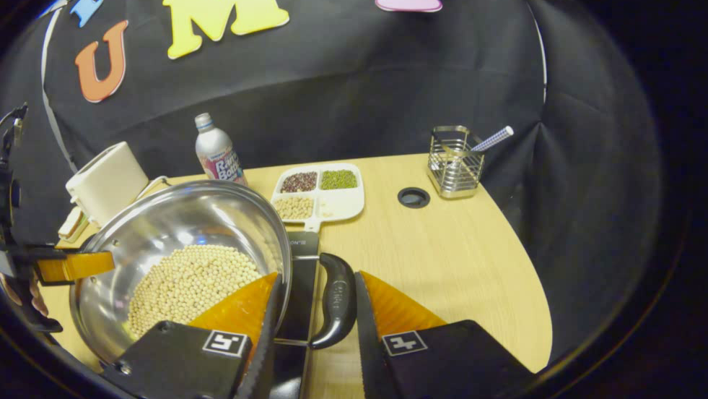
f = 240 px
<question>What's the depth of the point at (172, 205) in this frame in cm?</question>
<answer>Roughly 21.6cm</answer>
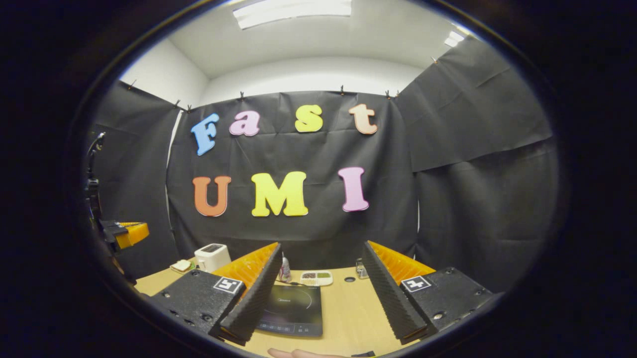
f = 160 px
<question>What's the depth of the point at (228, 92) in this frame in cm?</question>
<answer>Roughly 124.2cm</answer>
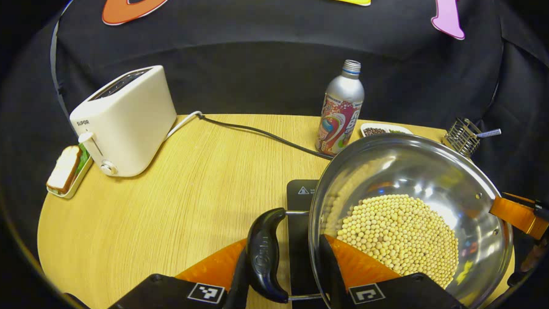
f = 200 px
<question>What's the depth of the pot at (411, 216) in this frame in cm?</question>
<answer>Roughly 17.9cm</answer>
